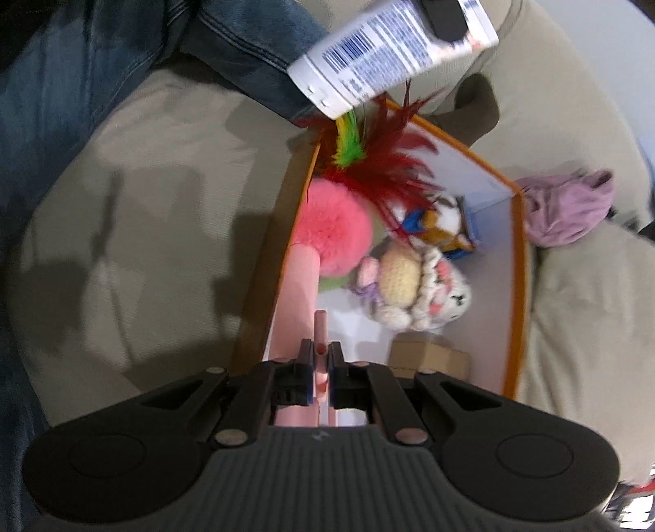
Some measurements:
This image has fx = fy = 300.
What's the 3D distance the point at [171, 75] to the duck toy at [438, 225]?
A: 0.17 m
B: 0.34 m

B

Estimate how far from the lens the small cardboard box at [430, 356] is.
A: 0.25 m
B: 0.35 m
C: 0.18 m

A

What depth would a depth sensor at the camera report for the duck toy at [438, 225]?
A: 0.27 m
B: 0.15 m

A

Compute the norm of the vector from the small cardboard box at [430, 356] to the pink pompom at [331, 228].
A: 0.14 m
B: 0.20 m
C: 0.09 m

A

how far between the point at [195, 226] and the point at [517, 292]
A: 0.30 m
B: 0.60 m
C: 1.22 m
D: 0.15 m

A

Seen from the camera, which is farther off, the point at [171, 75] or the pink pompom at [331, 228]?
A: the point at [171, 75]
B: the pink pompom at [331, 228]

A

farther from camera: the point at [343, 43] than the point at [269, 194]?
A: Yes
B: No

B

How far is the point at [148, 348] from where the picture was taken?
A: 0.44 m
B: 0.22 m

B

